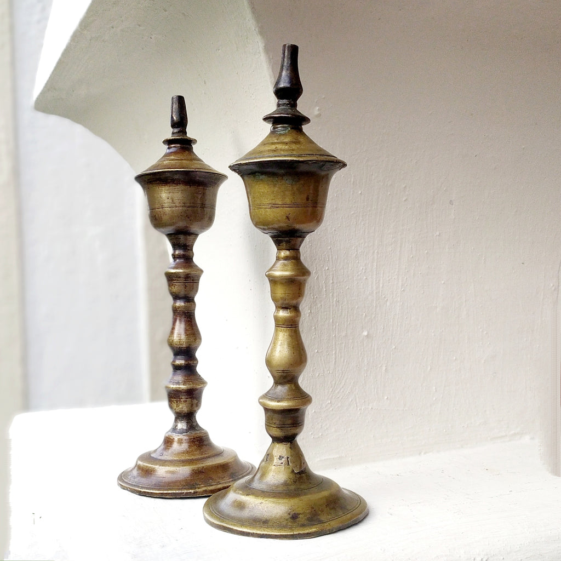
Depth to the dark patinated finial located at (287, 91), please.
58.8 cm
Quick check: how far is the taller brass oil lamp located at (287, 223) from the base rim located at (184, 478)?
18.4 cm
Guess how far the round flared base located at (284, 510) is from the lens.
58.0 cm
is the camera less than 25 cm away from the taller brass oil lamp located at (287, 223)
(yes/no)
no
Distance from the round flared base located at (284, 510) to pixel (192, 74)?
31.7 cm
The base rim located at (184, 478) is how far from the camera?
65.9 cm
